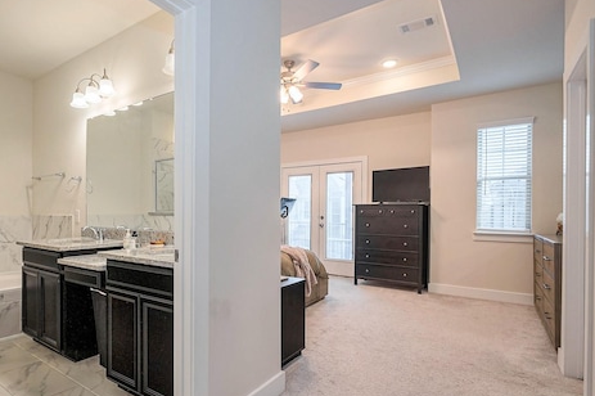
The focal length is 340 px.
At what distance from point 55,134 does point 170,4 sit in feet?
10.3

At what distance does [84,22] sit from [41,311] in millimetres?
2510

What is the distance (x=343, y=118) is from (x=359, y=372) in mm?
4140

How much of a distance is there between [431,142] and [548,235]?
6.52ft

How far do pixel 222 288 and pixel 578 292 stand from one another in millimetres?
2433

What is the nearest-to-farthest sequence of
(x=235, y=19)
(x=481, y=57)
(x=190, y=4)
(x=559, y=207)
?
(x=190, y=4), (x=235, y=19), (x=481, y=57), (x=559, y=207)

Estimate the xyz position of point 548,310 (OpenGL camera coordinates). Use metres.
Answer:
(2.16, -0.99, -3.16)

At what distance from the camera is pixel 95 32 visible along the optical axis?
10.2ft

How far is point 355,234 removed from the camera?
208 inches

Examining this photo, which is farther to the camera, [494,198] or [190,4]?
[494,198]

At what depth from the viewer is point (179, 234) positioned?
1.52 m

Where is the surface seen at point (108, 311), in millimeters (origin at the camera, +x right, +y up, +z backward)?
(-1198, -719, -2025)

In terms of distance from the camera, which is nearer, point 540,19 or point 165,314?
point 165,314

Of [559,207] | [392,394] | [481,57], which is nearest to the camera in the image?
[392,394]

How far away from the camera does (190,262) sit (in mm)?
1500

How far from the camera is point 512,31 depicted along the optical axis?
10.6ft

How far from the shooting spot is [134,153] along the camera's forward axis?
319 centimetres

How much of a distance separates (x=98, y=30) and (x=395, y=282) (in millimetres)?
4624

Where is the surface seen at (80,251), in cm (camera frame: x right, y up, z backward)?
(-177, -43, -260)

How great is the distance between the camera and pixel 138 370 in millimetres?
1864

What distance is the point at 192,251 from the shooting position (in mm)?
1498

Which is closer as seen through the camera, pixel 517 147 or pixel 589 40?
pixel 589 40

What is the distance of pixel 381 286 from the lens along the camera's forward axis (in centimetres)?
527
